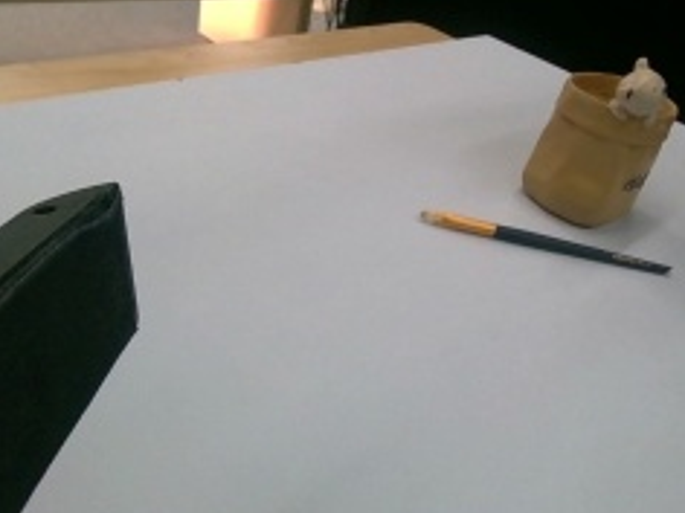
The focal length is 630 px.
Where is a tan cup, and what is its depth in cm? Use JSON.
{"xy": [596, 149], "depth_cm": 37.3}
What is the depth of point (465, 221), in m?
0.360
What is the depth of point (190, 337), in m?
0.252
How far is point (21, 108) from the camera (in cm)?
37.1
